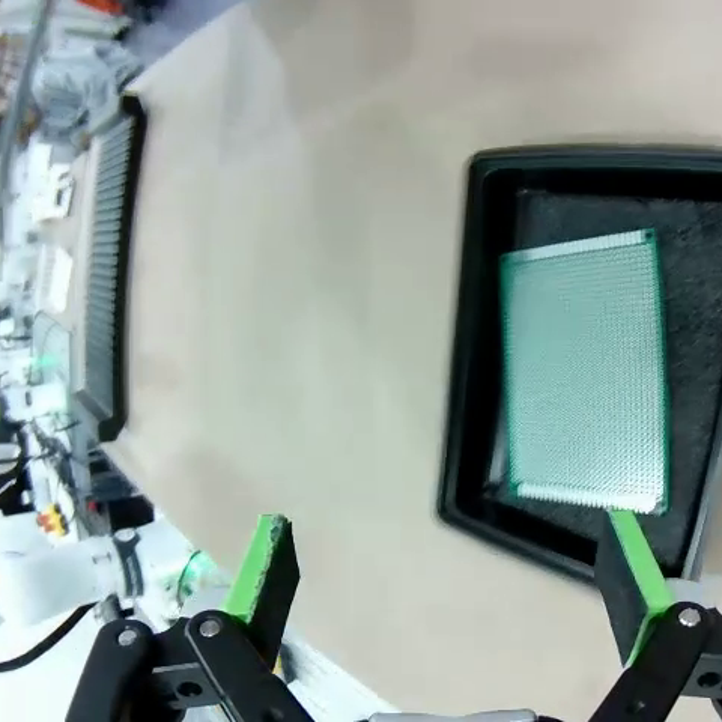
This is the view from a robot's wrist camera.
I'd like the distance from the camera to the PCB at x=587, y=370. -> 23.8 centimetres
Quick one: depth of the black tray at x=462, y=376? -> 26.0 centimetres
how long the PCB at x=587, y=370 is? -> 12.3 centimetres
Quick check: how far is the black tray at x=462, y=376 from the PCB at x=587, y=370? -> 6.0 centimetres
